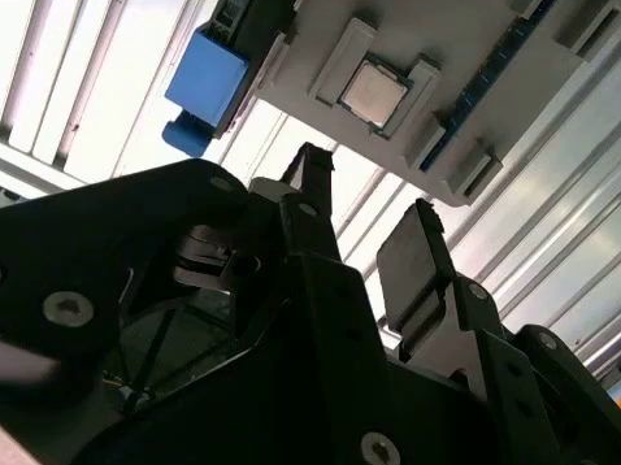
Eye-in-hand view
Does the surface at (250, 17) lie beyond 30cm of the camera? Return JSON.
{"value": false}
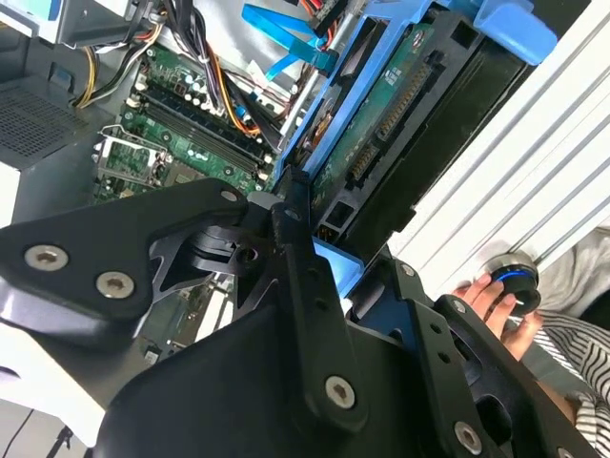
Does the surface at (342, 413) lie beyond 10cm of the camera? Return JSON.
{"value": false}
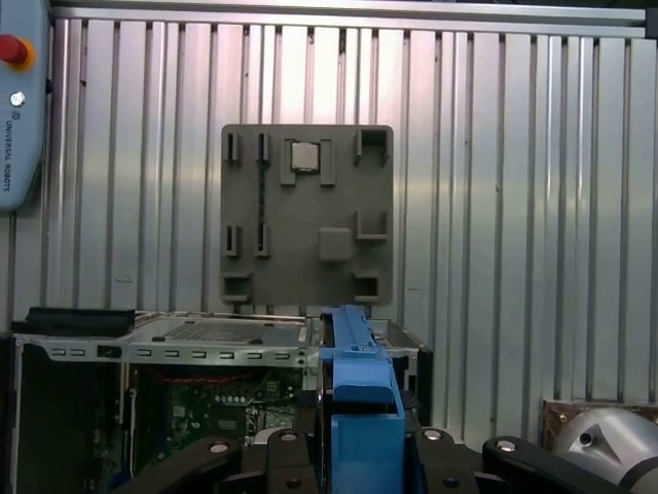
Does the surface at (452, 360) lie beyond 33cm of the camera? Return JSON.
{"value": true}
